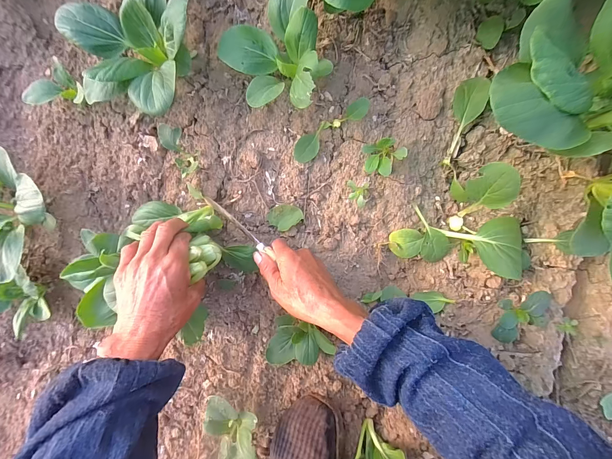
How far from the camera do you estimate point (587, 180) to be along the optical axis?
1.131ft

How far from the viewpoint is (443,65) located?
1.246ft

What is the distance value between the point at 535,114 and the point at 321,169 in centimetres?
23.4

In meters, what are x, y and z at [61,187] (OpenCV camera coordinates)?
(-0.391, -0.068, 0.470)

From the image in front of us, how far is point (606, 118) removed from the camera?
28.6 cm

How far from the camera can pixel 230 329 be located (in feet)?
1.397

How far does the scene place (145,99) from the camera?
1.091ft

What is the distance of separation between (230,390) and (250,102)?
1.327 ft

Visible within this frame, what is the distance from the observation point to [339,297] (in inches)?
12.40

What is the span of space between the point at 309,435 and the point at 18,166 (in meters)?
0.608

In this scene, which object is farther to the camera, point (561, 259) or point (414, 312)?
point (561, 259)

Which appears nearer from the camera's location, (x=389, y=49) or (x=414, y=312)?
(x=414, y=312)

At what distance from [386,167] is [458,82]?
149 millimetres

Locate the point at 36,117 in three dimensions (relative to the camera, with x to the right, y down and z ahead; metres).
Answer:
(-0.421, -0.176, 0.460)

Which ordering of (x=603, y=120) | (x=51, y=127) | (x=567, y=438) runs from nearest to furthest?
(x=567, y=438) < (x=603, y=120) < (x=51, y=127)

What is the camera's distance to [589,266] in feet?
1.201

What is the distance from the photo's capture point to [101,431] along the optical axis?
22.6cm

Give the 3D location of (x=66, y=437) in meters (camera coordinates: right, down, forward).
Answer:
(-0.178, 0.154, 0.218)

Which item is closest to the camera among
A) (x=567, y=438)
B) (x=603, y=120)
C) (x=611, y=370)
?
(x=567, y=438)

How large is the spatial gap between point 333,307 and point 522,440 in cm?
17.0

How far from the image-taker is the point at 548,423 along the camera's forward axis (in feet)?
0.693

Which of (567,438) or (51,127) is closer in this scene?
(567,438)

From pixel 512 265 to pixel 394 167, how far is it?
181 millimetres
